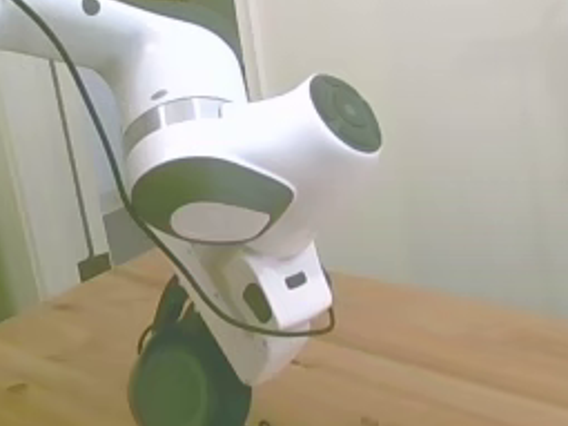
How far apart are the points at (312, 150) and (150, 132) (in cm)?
10.9
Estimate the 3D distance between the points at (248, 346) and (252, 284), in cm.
7.3
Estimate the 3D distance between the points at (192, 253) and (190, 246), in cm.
0.6
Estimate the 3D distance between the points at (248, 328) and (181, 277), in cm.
9.2
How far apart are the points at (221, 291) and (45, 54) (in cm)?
24.8
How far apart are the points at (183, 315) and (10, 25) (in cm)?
33.2
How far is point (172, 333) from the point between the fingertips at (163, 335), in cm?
3.5
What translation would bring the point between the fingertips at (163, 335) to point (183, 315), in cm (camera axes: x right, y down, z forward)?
2.6, -2.9, -4.9
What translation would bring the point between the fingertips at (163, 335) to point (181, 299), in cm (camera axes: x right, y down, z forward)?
2.4, -4.3, -5.1
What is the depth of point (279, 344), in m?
0.692
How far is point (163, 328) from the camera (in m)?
0.819
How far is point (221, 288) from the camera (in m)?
0.732
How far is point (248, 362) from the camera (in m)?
0.722
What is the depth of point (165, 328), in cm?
80.9
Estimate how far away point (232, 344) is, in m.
0.732
